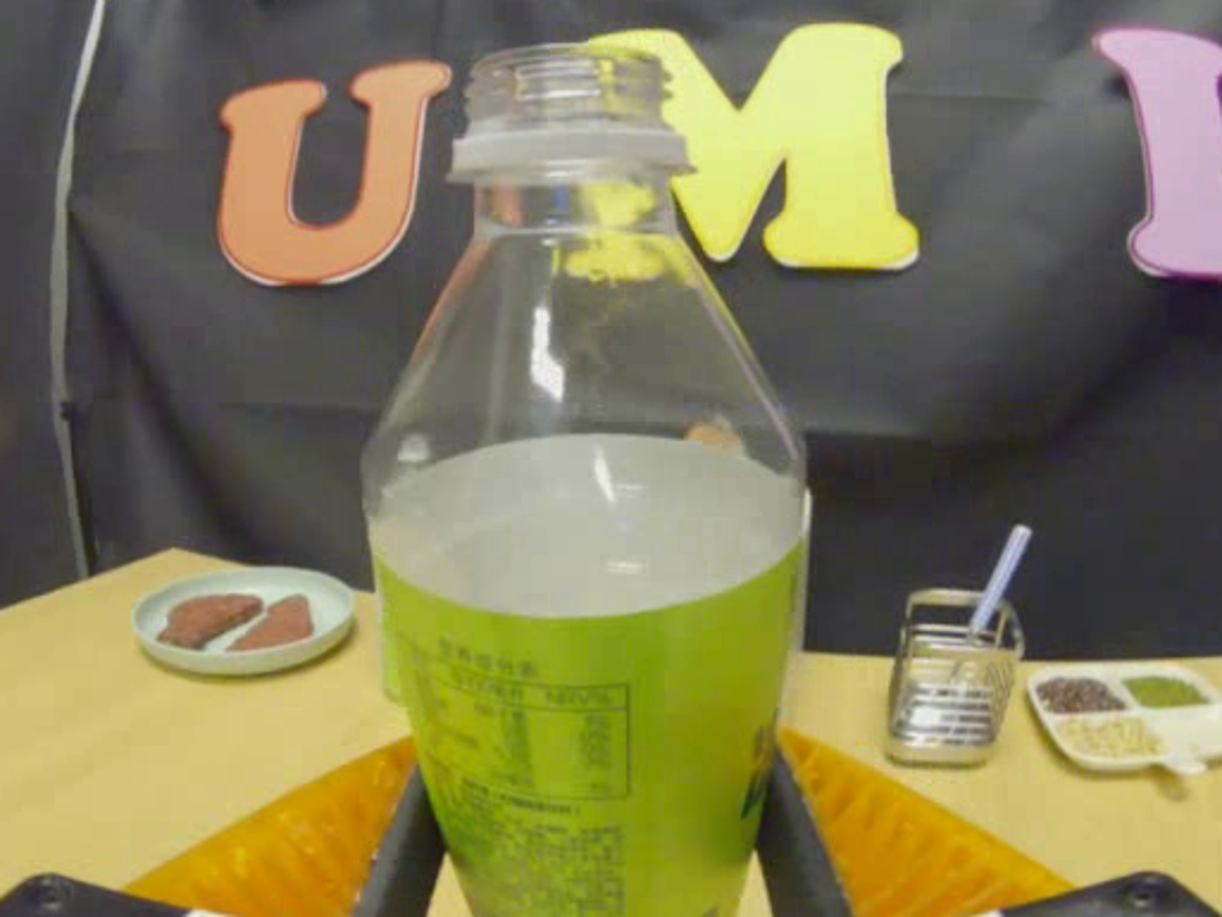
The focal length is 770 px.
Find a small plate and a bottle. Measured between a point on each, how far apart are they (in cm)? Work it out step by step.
Small plate: at (265, 579), depth ≈ 69.6 cm
Bottle: at (582, 453), depth ≈ 9.2 cm
Offset in the image plane ≈ 37.4 cm
Depth offset = 69.6 − 9.2 = 60.4 cm
Straight-line distance = √(offset in the image plane² + depth offset²) = √(37.4² + 60.4²) = 71.0 cm
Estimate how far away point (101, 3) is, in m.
0.82
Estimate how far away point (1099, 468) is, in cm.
59.7
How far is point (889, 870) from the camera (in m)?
0.09
